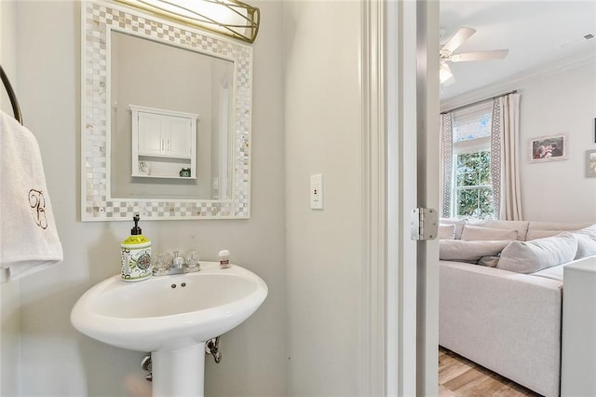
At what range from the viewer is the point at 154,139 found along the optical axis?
103cm

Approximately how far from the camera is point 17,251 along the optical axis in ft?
1.73

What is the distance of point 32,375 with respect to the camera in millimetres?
827

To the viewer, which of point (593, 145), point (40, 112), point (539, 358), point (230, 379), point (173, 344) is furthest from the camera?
point (593, 145)

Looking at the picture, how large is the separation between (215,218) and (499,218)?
395 cm

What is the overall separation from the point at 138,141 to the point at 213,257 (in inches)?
20.5

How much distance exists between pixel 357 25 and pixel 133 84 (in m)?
0.80

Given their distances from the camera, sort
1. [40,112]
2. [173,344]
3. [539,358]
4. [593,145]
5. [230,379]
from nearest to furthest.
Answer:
[173,344], [40,112], [230,379], [539,358], [593,145]

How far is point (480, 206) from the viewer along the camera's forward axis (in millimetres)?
3959

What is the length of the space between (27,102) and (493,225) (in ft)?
13.6

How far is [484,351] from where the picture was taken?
168 cm

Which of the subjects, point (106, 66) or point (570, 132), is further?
point (570, 132)

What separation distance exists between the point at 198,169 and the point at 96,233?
1.34ft

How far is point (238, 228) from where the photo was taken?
115cm

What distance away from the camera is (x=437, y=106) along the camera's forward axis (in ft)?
2.48

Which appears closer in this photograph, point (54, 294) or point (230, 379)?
point (54, 294)

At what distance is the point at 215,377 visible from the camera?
3.58 ft

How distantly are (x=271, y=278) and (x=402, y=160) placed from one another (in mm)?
773

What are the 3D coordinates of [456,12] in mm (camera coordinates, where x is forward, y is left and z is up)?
(2291, -1336, 1563)

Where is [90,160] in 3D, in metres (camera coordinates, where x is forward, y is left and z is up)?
(0.90, 0.69, 0.12)

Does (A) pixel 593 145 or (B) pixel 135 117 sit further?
(A) pixel 593 145

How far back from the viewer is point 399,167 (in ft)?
2.35

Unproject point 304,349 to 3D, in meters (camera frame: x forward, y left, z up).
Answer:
(1.05, -0.03, -0.58)
